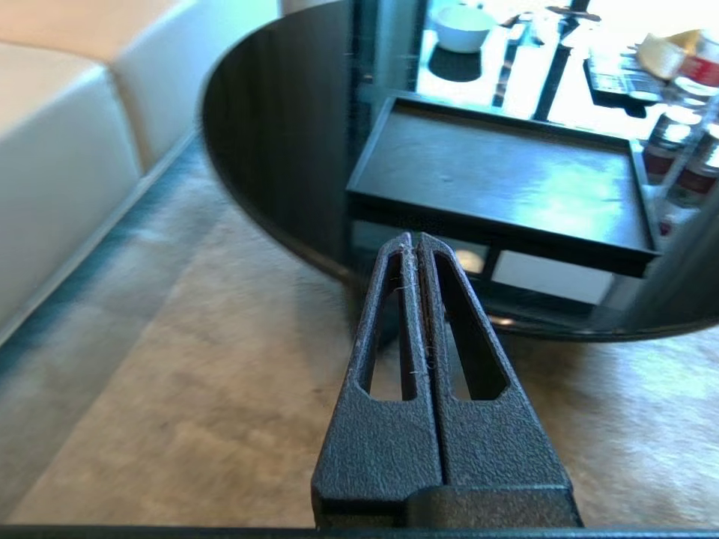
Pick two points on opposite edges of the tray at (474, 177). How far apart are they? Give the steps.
True size ≈ 36.4 cm
Edges: (361, 155), (646, 211)
Size in the image = √((646 - 361)² + (211 - 155)²) = 290 px
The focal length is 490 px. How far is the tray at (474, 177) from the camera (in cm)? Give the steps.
Distance from the camera = focal length × true size / size in the image = 490 × 36.4 / 290 = 61.5 cm
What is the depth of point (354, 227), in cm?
56.7
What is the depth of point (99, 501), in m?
0.76
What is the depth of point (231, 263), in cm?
111.6
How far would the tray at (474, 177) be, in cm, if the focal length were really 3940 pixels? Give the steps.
Distance from the camera = focal length × true size / size in the image = 3940 × 36.4 / 290 = 494.5 cm
